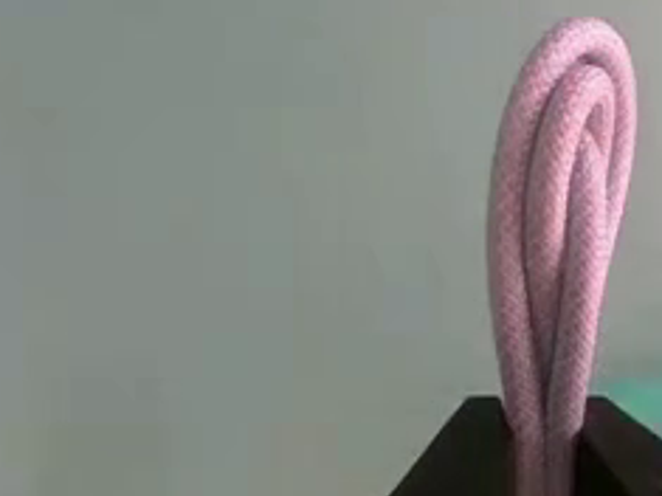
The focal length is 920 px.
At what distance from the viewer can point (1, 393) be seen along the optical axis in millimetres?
269

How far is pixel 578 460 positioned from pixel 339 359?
8.04 inches

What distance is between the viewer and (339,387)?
29.1cm

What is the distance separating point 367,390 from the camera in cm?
29.2

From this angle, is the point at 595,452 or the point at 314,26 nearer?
the point at 595,452

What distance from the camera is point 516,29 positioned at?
313 millimetres

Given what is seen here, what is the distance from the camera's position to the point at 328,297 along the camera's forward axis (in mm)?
292

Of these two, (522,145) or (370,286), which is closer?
(522,145)

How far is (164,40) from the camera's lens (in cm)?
28.7

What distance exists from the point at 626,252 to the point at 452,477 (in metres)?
0.255

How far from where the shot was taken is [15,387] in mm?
270

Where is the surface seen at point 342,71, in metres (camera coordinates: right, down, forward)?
(0.005, -0.056, 0.298)

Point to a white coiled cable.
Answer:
(556, 240)

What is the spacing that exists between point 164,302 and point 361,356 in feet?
0.205

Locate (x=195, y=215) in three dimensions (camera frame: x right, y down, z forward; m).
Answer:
(-0.039, -0.009, 0.285)

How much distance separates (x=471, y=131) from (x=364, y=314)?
7.2 cm

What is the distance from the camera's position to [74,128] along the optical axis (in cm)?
27.9

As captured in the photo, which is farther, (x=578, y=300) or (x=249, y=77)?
(x=249, y=77)
